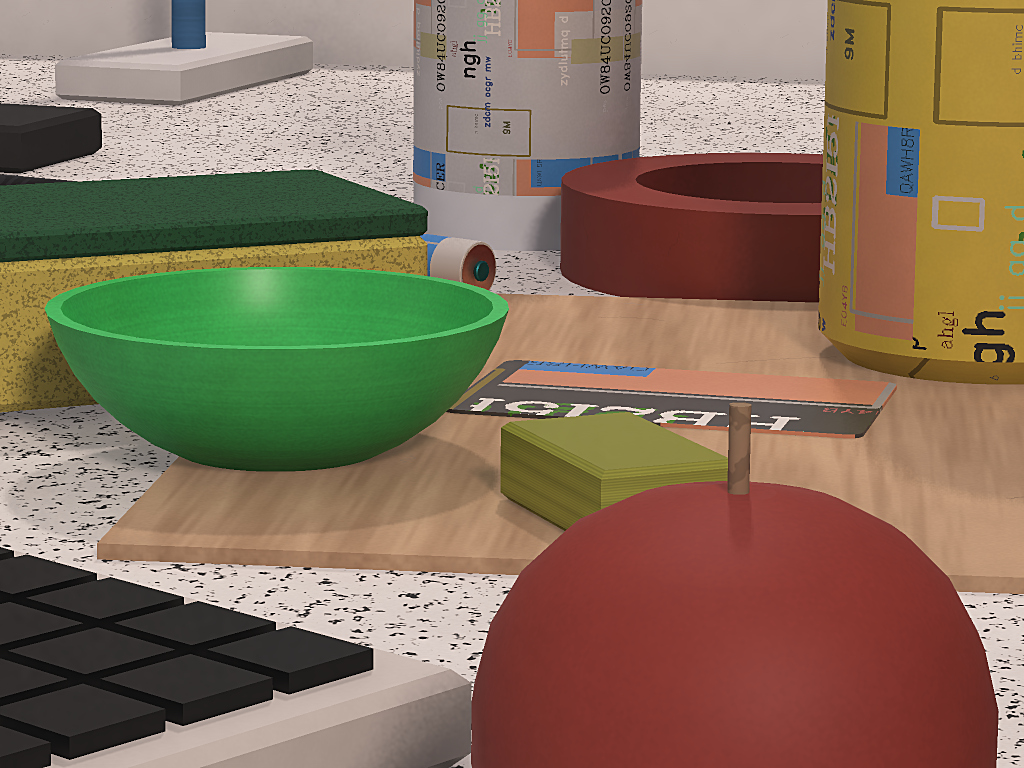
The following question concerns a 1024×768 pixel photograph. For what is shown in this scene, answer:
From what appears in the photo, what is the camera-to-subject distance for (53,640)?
0.444 metres

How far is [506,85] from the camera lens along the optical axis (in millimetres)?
869

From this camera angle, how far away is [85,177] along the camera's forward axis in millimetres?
1008

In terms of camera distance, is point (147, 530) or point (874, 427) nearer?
point (147, 530)

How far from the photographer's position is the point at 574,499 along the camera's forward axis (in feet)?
1.825

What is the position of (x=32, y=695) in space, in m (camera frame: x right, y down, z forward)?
(-0.062, 0.041, 0.422)

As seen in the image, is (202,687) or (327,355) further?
(327,355)

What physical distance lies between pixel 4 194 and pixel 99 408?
0.188ft

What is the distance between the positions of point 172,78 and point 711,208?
439 millimetres

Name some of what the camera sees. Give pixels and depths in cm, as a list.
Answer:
- bowl (277, 384): 58.1 cm
- block (596, 463): 55.1 cm

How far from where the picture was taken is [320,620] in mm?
518

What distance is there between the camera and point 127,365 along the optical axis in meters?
0.587

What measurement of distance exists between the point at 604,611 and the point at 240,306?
31.5cm

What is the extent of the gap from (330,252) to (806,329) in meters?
0.131

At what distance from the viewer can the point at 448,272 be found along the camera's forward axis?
783 millimetres

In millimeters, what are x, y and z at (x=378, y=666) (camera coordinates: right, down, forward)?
(-18, 39, 444)

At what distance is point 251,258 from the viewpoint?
67.0 cm

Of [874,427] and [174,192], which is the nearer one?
[874,427]
